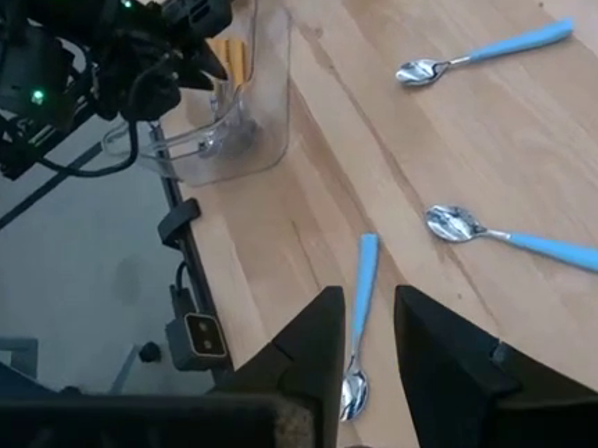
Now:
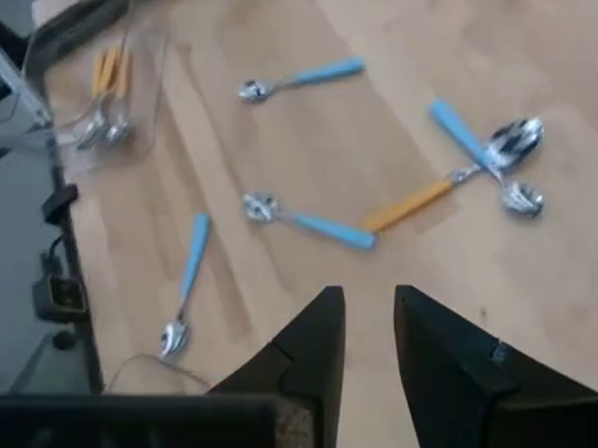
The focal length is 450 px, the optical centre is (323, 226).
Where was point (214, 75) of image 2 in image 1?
[357, 59]
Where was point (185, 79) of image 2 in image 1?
[319, 67]
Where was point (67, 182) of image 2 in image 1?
[184, 197]
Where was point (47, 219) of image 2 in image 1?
[165, 242]
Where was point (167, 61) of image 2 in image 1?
[292, 48]
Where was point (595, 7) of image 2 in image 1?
out of view
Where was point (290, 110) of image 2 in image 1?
[472, 95]
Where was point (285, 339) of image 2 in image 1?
on the gripper
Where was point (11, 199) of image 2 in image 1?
[91, 209]
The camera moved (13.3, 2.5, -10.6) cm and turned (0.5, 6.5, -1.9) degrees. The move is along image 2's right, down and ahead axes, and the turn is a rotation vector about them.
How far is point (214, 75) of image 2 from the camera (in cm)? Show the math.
Same point in image 1: (357, 59)
Lens distortion: small
Without the rotation = (357, 59) rotated by (-0.5, -6.5, 1.9) degrees = (311, 64)
Parallax in x = 311 - 214 = 97 px
Pixels from centre = 311 - 323 = -12 px
Depth = (focal length * move right - pixels from centre * move ahead) / parallax = (450 * 13.3 - (-12) * (-10.6)) / 97 = (5985 - 127.2) / 97 = 5857.8 / 97 = 60.4 cm
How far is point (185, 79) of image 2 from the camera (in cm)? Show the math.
Same point in image 1: (319, 67)
Lens distortion: small
Without the rotation = (319, 67) rotated by (-0.5, -6.5, 1.9) degrees = (273, 69)
Parallax in x = 273 - 185 = 88 px
Pixels from centre = 273 - 323 = -50 px
Depth = (focal length * move right - pixels from centre * move ahead) / parallax = (450 * 13.3 - (-50) * (-10.6)) / 88 = (5985 - 530) / 88 = 5455 / 88 = 62.0 cm
